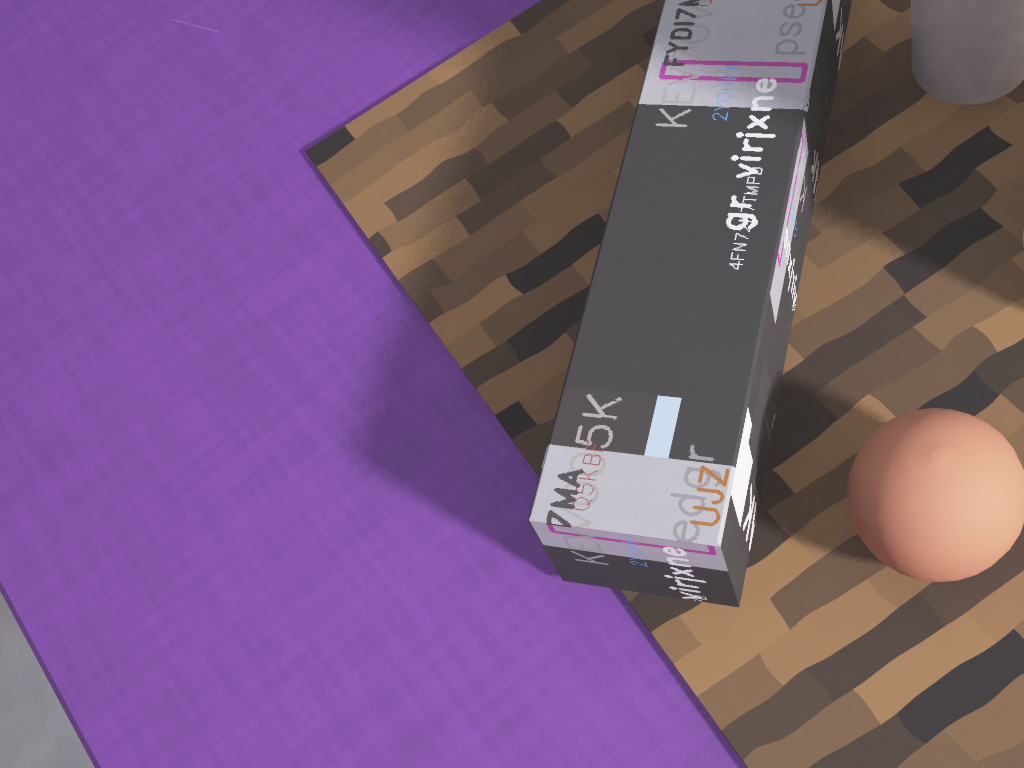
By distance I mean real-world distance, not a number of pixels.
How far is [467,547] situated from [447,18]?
19.4 centimetres

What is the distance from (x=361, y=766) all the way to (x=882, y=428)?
15.1 centimetres

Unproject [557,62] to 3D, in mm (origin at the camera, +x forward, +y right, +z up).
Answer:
(447, 14, 102)

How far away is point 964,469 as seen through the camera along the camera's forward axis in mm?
306

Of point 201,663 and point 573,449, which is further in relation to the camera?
point 201,663

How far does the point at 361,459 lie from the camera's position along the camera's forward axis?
39.5cm

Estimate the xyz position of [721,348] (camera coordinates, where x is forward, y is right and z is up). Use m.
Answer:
(0.335, 0.050, 0.008)

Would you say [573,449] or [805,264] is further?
[805,264]

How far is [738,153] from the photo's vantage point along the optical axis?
14.28 inches

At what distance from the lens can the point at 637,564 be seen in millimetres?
334

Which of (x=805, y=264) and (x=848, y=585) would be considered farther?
(x=805, y=264)

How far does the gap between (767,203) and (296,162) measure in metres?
0.172

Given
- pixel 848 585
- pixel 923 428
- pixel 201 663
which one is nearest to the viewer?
pixel 923 428

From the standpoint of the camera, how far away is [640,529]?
31.8 centimetres

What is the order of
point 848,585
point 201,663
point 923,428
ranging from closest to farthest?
point 923,428, point 848,585, point 201,663

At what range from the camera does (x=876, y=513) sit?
0.314 meters

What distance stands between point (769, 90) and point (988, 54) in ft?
0.207

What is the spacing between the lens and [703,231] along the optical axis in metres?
0.353

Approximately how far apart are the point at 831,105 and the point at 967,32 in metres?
0.046

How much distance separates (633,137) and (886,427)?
10.6cm

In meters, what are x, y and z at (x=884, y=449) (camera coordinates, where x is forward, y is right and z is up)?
(0.316, 0.083, -0.015)

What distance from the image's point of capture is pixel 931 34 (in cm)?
38.2

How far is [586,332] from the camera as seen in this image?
1.139 feet
